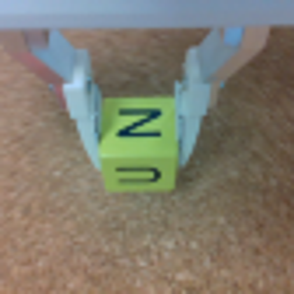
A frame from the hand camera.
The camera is 208mm above the table.
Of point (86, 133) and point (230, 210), point (230, 210) is lower.
